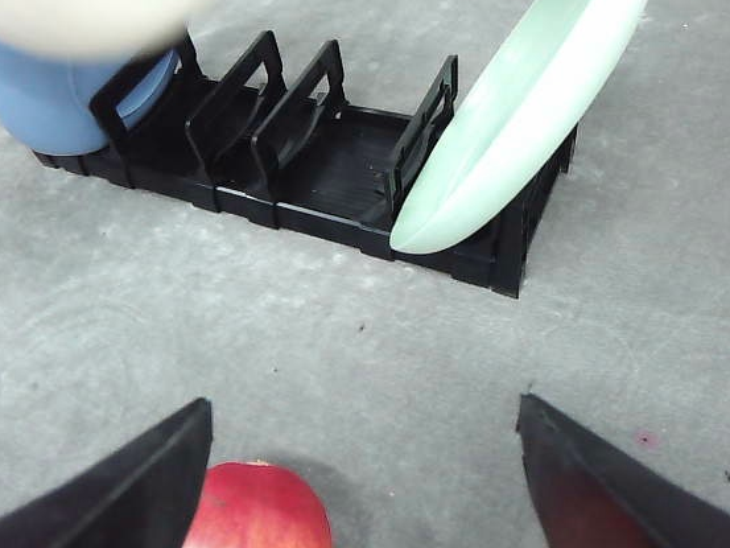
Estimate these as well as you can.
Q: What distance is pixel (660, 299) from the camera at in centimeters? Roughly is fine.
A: I'd estimate 34 centimeters.
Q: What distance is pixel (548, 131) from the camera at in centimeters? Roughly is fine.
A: I'd estimate 23 centimeters.
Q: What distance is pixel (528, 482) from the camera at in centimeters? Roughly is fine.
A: I'd estimate 12 centimeters.
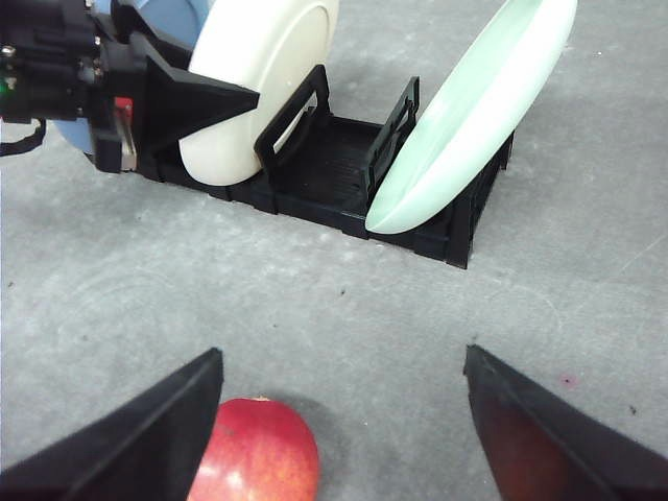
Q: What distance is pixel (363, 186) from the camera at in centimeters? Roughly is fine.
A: I'd estimate 34 centimeters.
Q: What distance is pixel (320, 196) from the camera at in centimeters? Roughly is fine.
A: I'd estimate 41 centimeters.
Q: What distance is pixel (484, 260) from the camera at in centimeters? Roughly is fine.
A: I'd estimate 35 centimeters.
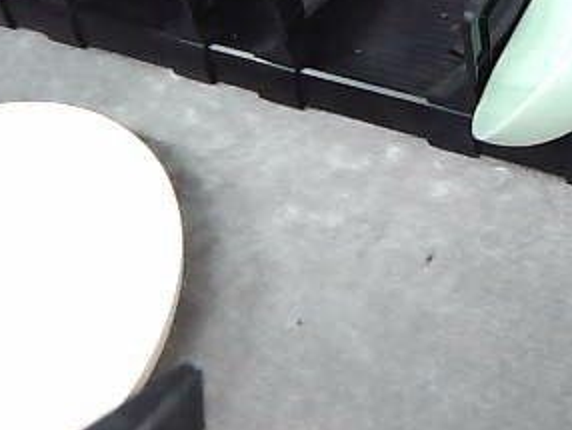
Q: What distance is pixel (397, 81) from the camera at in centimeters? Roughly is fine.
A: I'd estimate 40 centimeters.
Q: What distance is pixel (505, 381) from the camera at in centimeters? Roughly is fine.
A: I'd estimate 32 centimeters.
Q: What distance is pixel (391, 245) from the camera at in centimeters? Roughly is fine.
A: I'd estimate 36 centimeters.
